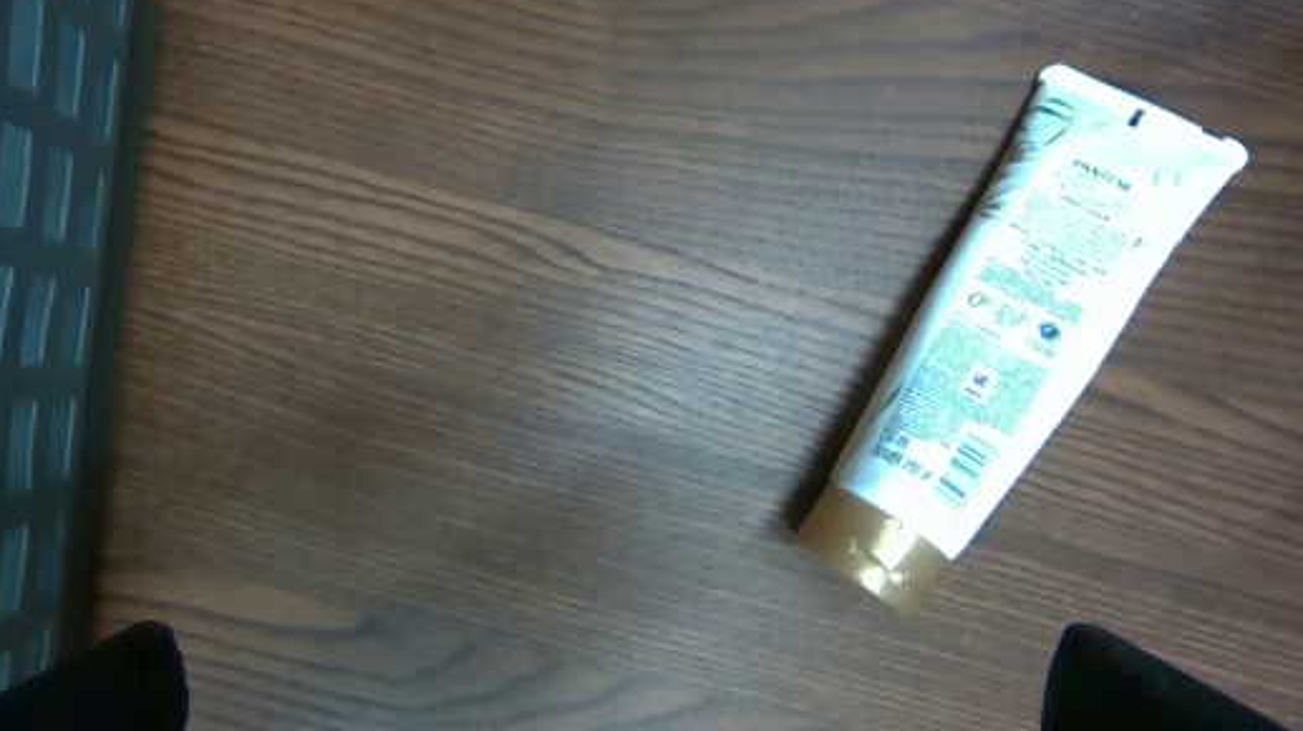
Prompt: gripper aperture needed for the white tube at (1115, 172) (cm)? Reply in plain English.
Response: My estimate is 6.0 cm.

